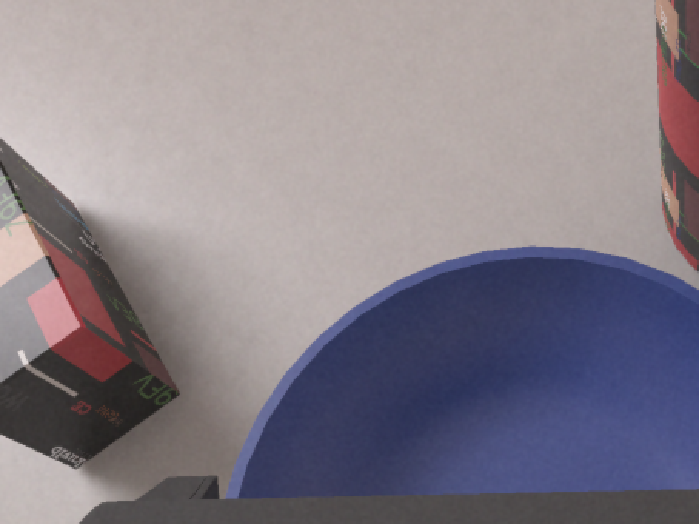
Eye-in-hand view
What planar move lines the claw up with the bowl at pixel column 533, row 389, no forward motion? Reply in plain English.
You'd go 1.8 cm right and 0.3 cm up.
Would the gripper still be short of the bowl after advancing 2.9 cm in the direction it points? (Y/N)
Y
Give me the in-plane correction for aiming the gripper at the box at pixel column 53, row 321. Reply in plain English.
Move the gripper 9.6 cm left and 2.1 cm up.
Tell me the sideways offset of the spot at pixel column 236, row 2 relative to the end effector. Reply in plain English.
7.8 cm left.
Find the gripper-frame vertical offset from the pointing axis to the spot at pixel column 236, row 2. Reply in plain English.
Just 11.0 cm up.
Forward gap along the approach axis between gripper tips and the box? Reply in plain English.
Close to 5.0 cm.
